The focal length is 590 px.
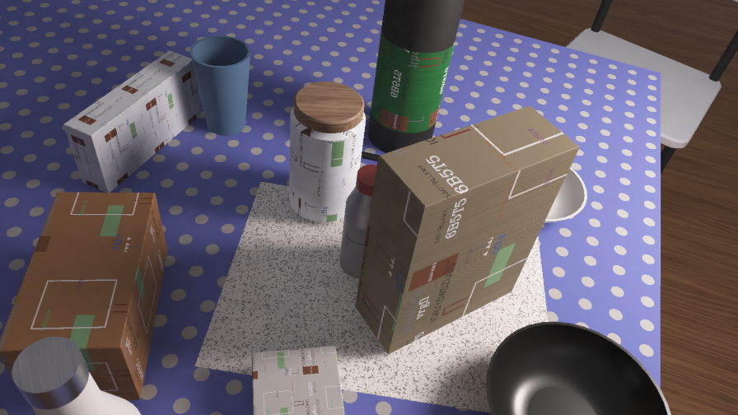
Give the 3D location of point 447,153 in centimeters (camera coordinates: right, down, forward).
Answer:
(6.2, -4.3, 46.3)

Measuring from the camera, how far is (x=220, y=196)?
0.688 metres

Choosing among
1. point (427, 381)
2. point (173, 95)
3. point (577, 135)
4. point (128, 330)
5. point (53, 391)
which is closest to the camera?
point (53, 391)

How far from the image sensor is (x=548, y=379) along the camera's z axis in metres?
0.561

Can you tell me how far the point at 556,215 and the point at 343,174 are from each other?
273 millimetres

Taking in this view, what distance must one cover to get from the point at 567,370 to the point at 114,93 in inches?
22.28

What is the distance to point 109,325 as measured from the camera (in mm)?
459

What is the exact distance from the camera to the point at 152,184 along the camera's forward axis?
69.1 centimetres

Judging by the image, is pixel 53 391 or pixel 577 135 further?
pixel 577 135

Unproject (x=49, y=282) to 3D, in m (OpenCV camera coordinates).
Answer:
(-0.262, 0.061, 0.481)

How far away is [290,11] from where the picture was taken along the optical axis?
1.006 meters

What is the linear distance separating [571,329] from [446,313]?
0.392ft

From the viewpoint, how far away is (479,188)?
1.456ft

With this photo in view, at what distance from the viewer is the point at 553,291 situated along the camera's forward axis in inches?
25.29

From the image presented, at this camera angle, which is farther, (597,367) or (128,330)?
(597,367)

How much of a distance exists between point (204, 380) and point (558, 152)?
36.6cm

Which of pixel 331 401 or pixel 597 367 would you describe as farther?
pixel 597 367

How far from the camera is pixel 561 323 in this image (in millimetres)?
562

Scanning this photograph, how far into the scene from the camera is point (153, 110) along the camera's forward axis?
2.268 ft

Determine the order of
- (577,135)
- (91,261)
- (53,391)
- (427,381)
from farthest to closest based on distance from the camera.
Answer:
(577,135) > (427,381) > (91,261) > (53,391)

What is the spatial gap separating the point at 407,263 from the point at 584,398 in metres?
0.232

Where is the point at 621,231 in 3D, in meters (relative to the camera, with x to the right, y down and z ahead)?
(0.308, 0.030, 0.718)

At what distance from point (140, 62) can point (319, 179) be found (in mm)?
411
